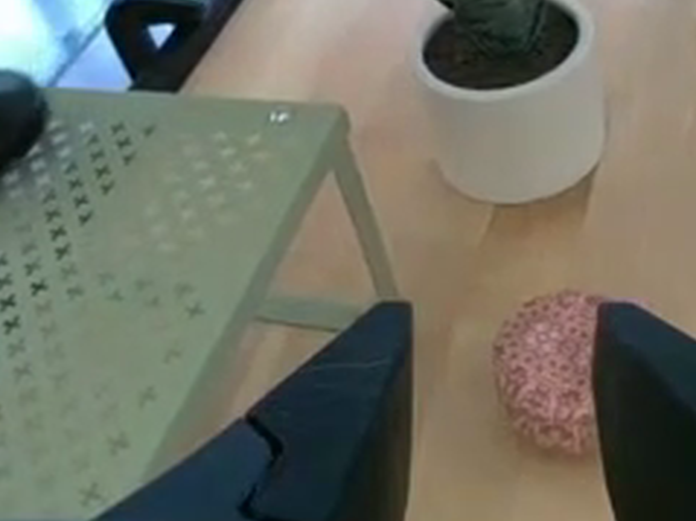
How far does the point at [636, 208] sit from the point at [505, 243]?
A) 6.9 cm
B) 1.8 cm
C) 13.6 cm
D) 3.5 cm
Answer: A)
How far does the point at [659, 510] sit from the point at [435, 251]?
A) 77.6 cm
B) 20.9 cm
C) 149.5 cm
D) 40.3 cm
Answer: D)
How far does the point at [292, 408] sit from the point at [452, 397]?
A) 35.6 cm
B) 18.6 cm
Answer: A)
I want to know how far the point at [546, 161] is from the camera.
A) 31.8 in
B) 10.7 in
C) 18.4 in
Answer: C)
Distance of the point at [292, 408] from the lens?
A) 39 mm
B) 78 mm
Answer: B)
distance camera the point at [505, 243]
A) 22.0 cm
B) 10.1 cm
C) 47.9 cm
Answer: C)
